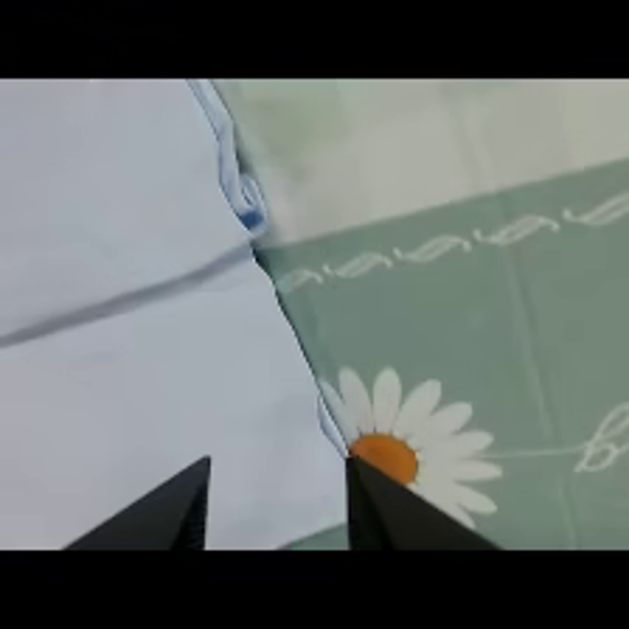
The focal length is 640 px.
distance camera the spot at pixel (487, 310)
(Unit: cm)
About 29.2 cm.

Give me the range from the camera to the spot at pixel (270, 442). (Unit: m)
About 0.374 m.

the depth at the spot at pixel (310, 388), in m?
About 0.346 m.

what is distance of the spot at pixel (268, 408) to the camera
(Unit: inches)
About 14.3 in.

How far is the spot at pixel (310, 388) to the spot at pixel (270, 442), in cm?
About 4.8 cm.

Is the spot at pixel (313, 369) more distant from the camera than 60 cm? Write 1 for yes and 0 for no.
0

